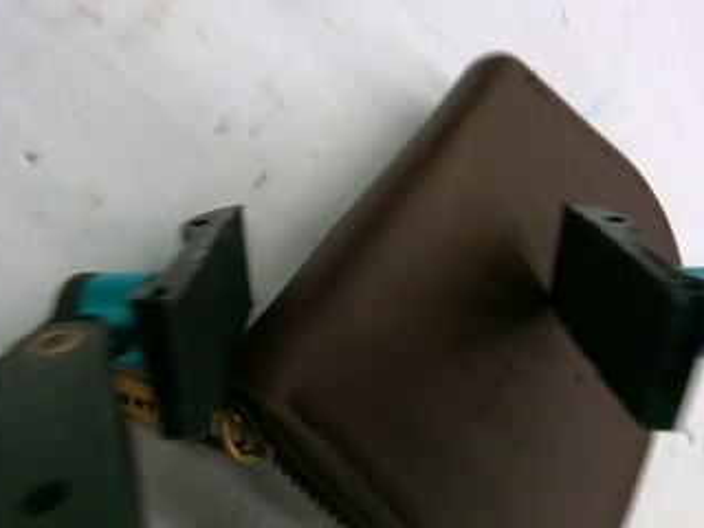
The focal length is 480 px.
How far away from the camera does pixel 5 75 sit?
0.095m

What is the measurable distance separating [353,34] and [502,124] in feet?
0.167

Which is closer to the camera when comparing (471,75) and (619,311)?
(619,311)

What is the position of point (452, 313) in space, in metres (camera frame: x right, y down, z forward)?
(0.020, 0.010, 0.094)

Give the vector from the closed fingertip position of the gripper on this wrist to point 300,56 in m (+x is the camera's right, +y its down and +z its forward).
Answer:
(-0.025, -0.060, 0.011)

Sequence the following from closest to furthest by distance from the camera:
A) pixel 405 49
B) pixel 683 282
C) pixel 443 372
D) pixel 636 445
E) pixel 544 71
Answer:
pixel 683 282 < pixel 443 372 < pixel 636 445 < pixel 405 49 < pixel 544 71

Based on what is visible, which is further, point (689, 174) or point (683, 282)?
point (689, 174)

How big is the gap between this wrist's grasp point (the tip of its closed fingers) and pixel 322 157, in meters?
0.038

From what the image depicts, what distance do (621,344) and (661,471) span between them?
0.085m

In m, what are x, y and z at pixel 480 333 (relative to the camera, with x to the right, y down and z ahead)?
(0.026, 0.014, 0.096)

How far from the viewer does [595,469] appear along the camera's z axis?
104 millimetres

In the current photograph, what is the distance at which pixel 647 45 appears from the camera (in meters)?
0.188

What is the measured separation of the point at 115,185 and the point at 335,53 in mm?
66

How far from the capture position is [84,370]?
0.189ft

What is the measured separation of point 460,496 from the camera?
0.088 meters

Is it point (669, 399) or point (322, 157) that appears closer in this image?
point (669, 399)

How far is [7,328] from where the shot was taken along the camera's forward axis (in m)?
0.085

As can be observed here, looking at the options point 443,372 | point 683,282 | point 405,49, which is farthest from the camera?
point 405,49

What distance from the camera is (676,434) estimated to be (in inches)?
5.62

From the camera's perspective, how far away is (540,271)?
4.23 inches

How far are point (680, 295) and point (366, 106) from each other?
0.087 m

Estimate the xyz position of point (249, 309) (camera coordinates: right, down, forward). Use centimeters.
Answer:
(-2.0, 0.9, 9.6)

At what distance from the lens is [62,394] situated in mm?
54

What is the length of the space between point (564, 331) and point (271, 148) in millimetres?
80

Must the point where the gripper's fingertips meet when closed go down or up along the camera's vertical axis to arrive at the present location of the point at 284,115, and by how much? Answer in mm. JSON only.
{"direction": "up", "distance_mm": 43}

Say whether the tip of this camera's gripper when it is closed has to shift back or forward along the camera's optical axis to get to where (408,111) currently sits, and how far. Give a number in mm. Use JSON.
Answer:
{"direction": "forward", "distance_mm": 20}

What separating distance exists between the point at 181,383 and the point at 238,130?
66 millimetres
